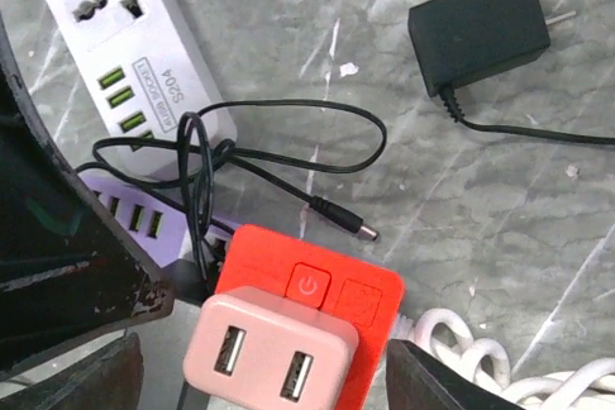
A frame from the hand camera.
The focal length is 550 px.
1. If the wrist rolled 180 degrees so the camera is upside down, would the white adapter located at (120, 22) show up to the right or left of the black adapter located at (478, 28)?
right
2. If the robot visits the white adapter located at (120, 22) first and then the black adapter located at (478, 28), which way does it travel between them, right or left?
right
